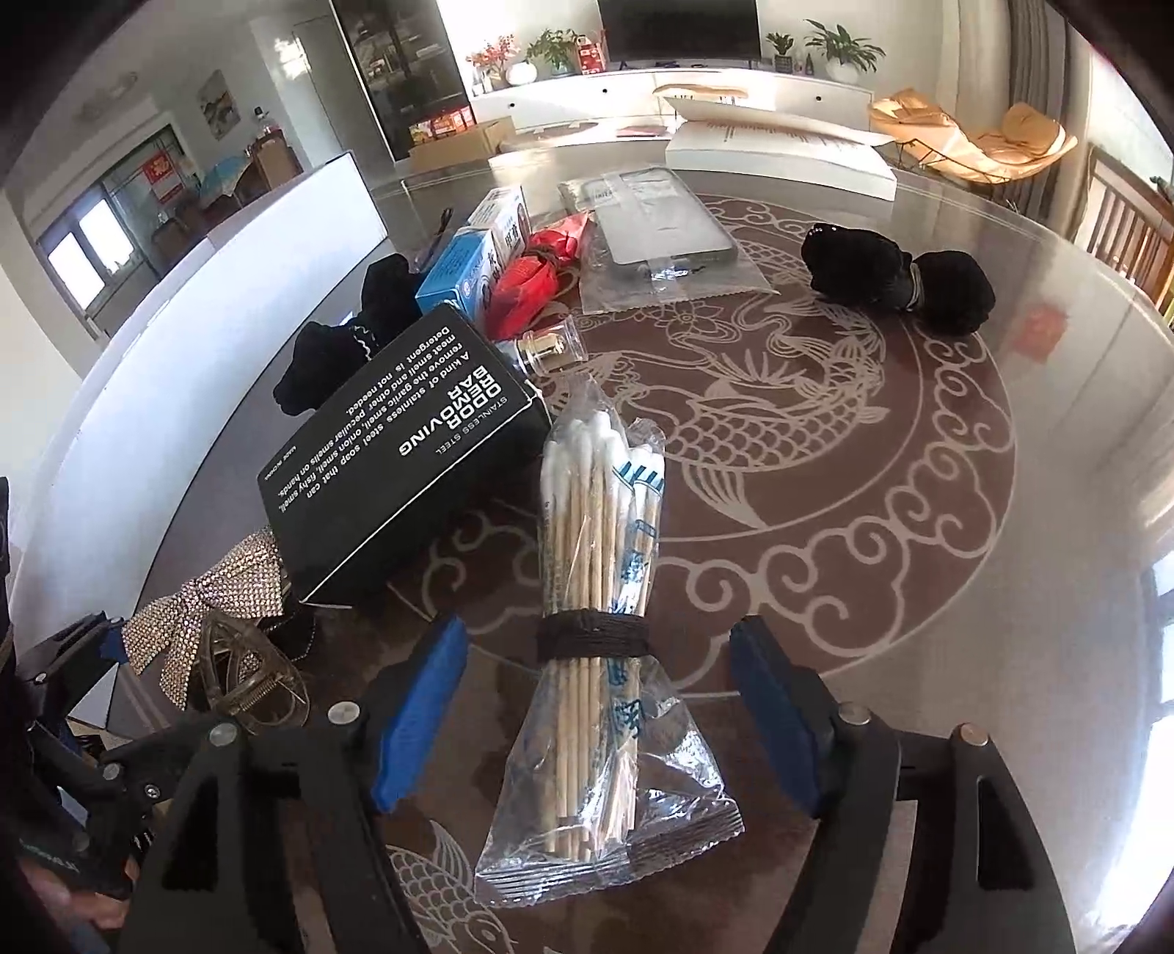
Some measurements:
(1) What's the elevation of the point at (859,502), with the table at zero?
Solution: About 0.0 centimeters
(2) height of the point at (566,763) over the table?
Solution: About 3.6 centimeters
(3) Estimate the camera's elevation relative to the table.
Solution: About 13.6 centimeters
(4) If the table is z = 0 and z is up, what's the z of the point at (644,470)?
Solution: About 3.0 centimeters
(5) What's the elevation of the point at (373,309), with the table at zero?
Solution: About 3.5 centimeters
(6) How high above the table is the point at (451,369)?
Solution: About 5.0 centimeters
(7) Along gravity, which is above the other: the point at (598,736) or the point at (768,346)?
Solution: The point at (598,736)
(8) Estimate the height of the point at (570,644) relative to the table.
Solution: About 3.1 centimeters
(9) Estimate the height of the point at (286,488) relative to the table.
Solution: About 4.3 centimeters
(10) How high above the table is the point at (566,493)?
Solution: About 3.3 centimeters
